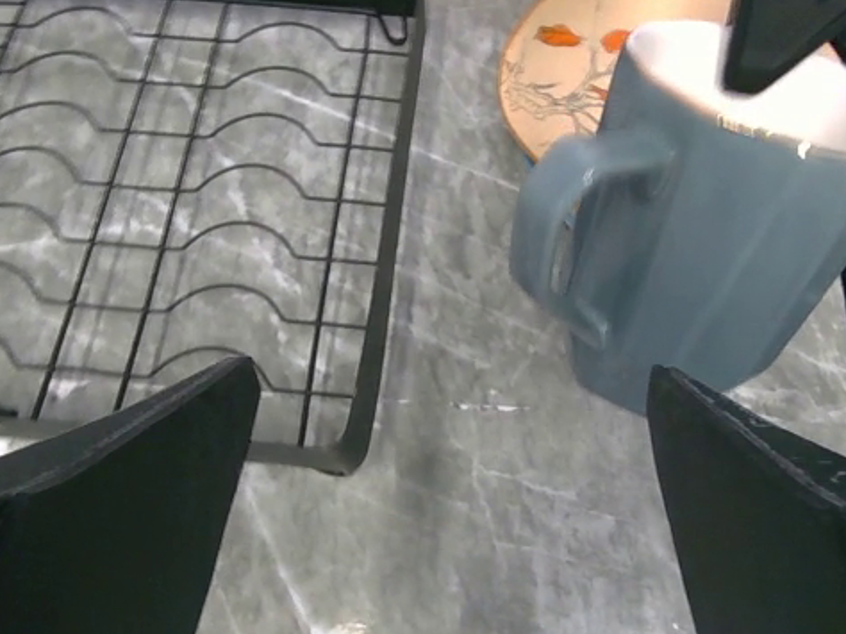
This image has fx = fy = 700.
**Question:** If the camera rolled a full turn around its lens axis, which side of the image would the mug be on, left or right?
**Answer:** right

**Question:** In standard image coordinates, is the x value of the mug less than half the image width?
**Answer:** no

